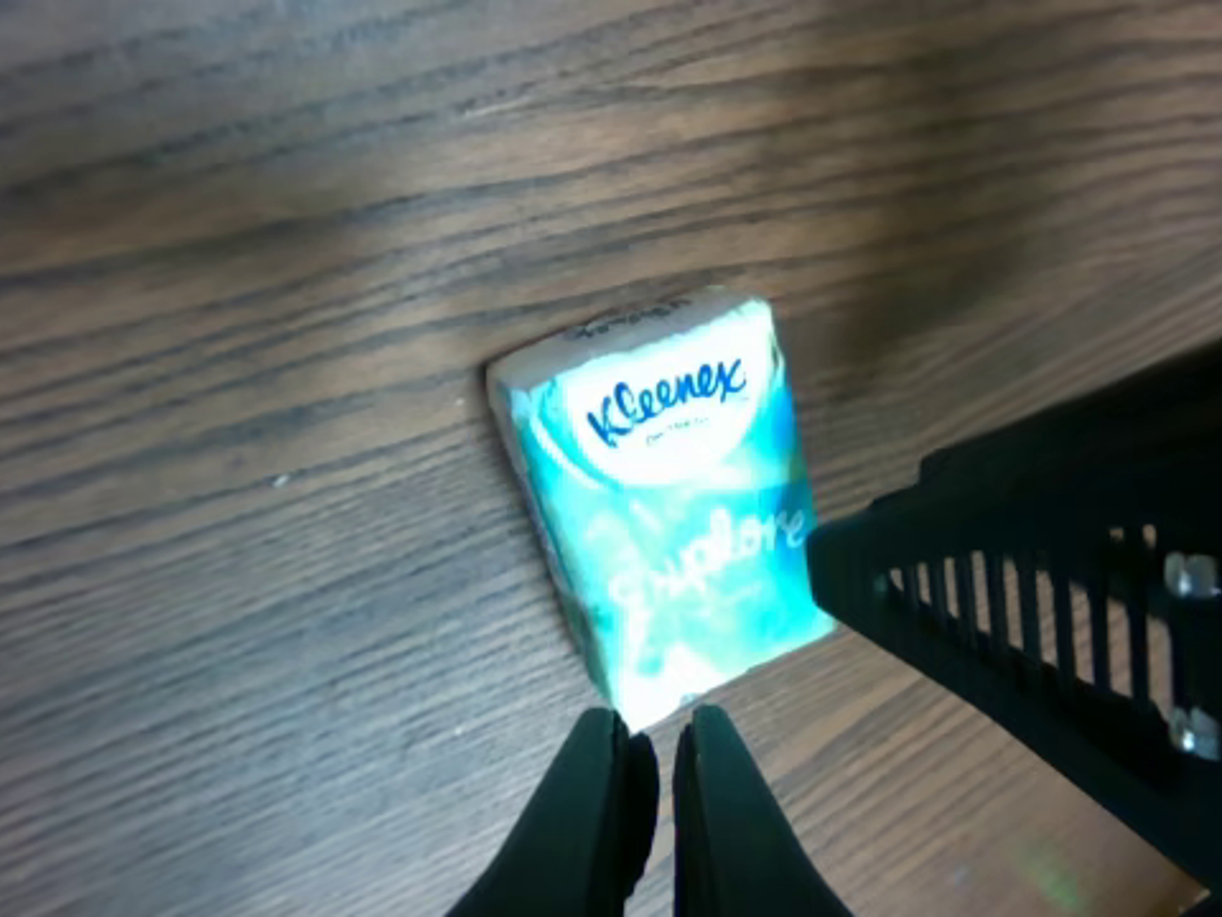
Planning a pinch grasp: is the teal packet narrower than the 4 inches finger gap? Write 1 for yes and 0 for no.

1

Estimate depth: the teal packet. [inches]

5.6 inches.

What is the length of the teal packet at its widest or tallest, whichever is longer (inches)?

2.9 inches.

